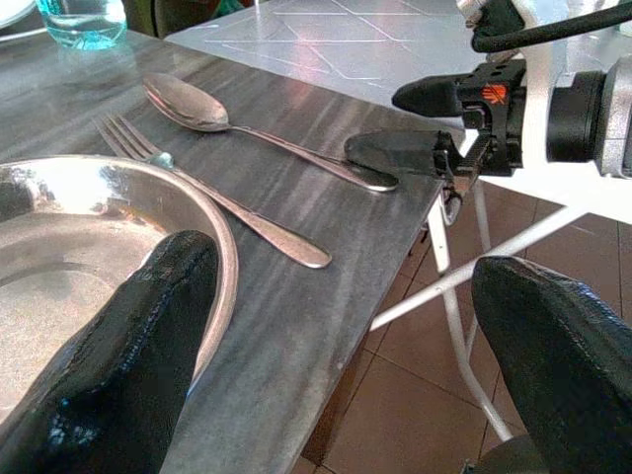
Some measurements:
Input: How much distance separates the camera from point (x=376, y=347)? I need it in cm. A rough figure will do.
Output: about 99 cm
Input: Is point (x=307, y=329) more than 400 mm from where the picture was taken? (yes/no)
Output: no
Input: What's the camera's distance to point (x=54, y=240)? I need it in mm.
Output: about 188 mm
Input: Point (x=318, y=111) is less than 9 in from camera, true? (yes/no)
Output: no
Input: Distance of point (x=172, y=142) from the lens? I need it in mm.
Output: about 271 mm
